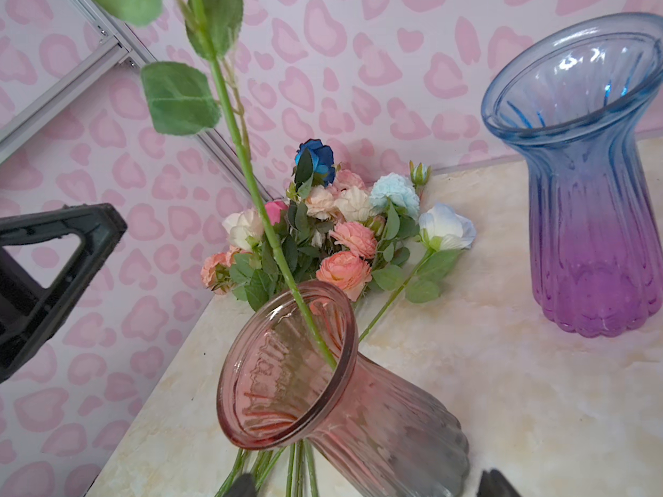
Question: Dragging both straight at the camera, does the pink vase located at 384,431 reach it before the peach-pink rose located at 345,271?
Answer: Yes

Question: Scanning upward from the bottom edge of the image, which of the pink vase or the peach-pink rose located at 345,271 do you hit first?
Answer: The pink vase

Question: If they were matching objects, which would take up more pixels in this wrist-camera shot, the pink vase or the peach-pink rose located at 345,271?
Answer: The pink vase

